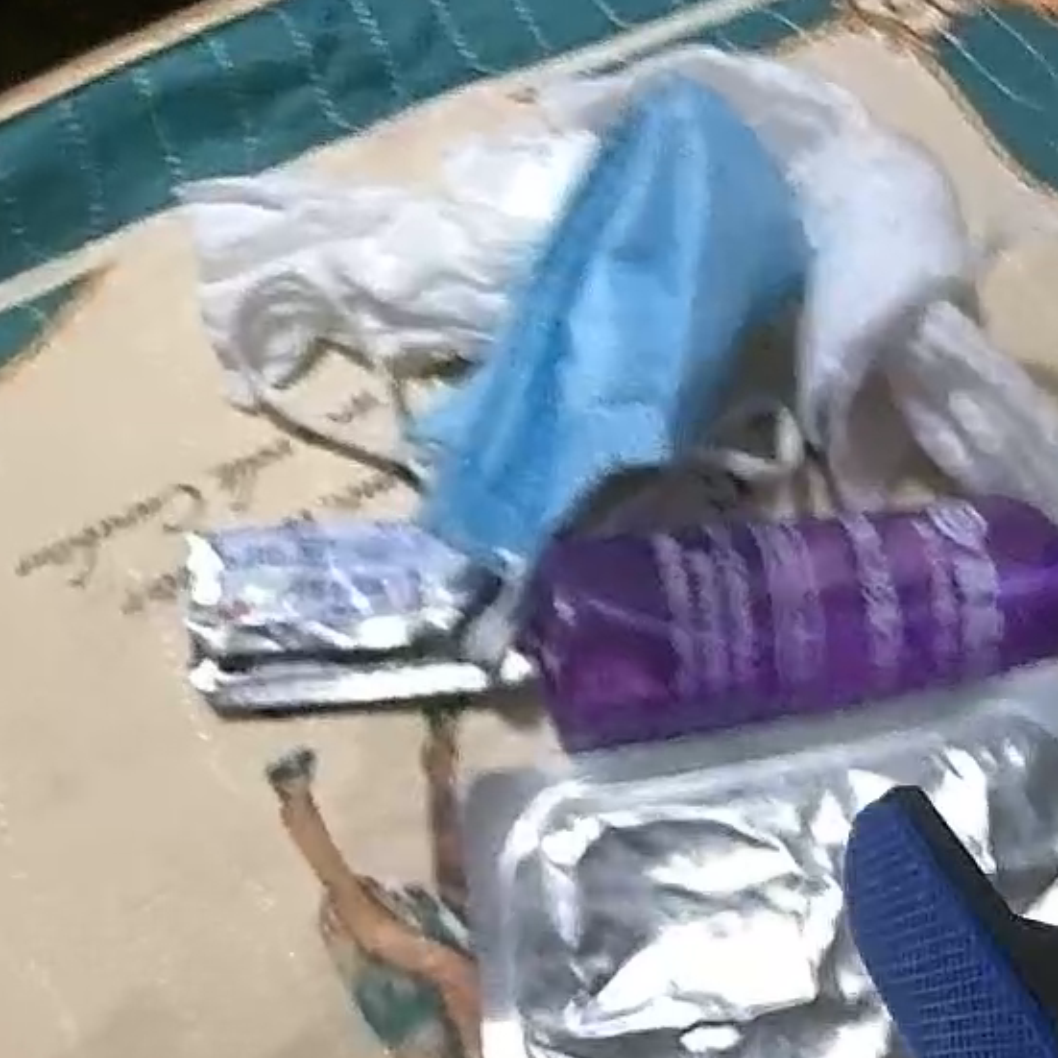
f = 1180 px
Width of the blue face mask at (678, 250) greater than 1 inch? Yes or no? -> yes
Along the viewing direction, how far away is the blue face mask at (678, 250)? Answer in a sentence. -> The camera is separated from the blue face mask at (678, 250) by 18.3 centimetres.
